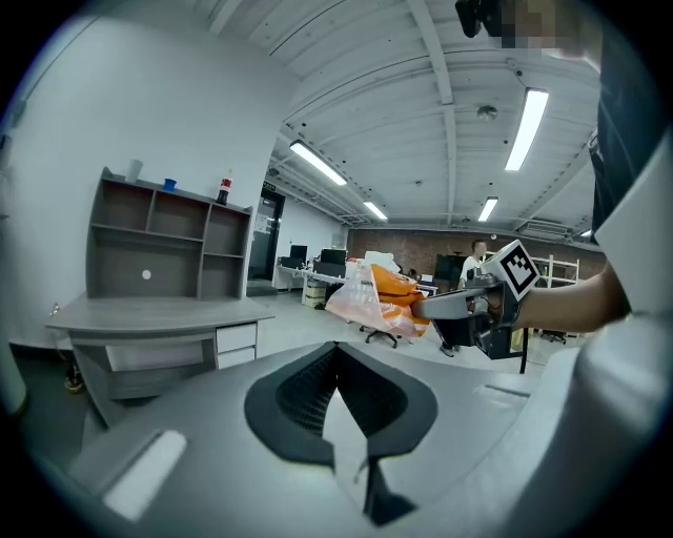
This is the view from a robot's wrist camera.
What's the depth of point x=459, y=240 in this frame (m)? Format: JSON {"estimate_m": 4.07}
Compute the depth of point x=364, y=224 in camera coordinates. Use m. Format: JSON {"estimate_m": 5.64}
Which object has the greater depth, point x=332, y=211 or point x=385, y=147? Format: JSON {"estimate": "point x=332, y=211"}
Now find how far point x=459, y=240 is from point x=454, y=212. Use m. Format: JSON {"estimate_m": 1.04}
